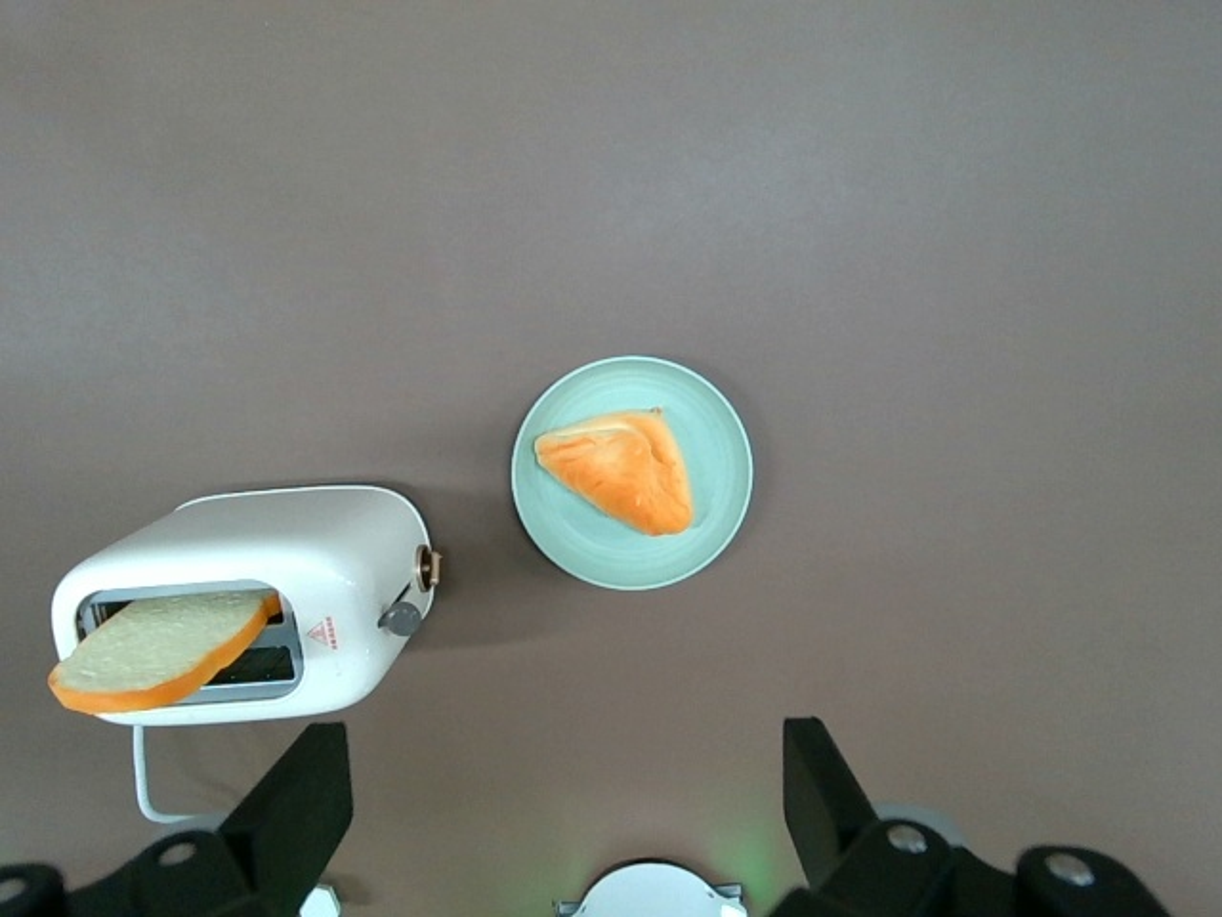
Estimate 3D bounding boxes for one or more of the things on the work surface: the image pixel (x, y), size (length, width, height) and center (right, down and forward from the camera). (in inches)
1. light green plate: [594, 549], [7.7, 7.6, 0.7], [0.7, 0.5, 24.6] in

